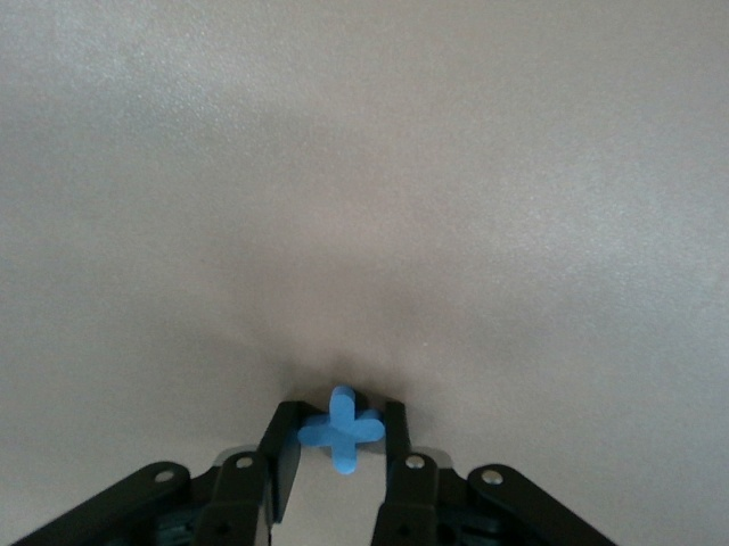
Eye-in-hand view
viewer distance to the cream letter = Not in frame.
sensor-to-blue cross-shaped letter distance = 148mm.
